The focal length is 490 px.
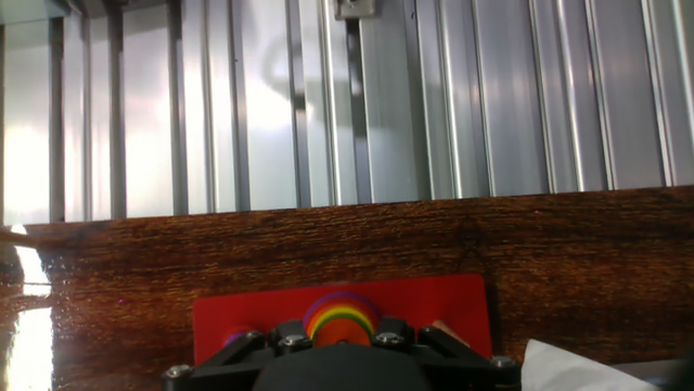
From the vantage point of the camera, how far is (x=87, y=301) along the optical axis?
30.4cm

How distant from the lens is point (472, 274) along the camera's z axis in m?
0.297

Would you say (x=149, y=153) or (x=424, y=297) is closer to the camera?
(x=424, y=297)

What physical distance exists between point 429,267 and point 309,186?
0.303 feet

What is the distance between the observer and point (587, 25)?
1.072ft

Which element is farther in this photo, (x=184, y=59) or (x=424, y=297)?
(x=184, y=59)

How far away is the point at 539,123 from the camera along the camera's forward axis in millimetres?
320

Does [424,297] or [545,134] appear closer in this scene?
[424,297]

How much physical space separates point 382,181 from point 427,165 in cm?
3.1

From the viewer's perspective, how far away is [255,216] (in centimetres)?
31.1

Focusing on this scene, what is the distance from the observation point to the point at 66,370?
0.300 metres

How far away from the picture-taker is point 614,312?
306 mm

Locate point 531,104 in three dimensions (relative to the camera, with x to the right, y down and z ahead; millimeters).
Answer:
(119, -56, 321)

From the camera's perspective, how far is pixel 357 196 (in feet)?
1.031

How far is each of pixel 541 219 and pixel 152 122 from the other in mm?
258

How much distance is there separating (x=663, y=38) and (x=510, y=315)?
21.0cm

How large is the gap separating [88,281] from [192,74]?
0.480 ft

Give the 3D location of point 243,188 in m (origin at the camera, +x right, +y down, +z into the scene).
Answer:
(-0.069, -0.002, 0.315)

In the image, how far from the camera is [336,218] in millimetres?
311

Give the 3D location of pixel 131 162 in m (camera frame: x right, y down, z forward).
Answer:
(-0.140, -0.018, 0.316)

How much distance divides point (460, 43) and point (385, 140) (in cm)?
8.2
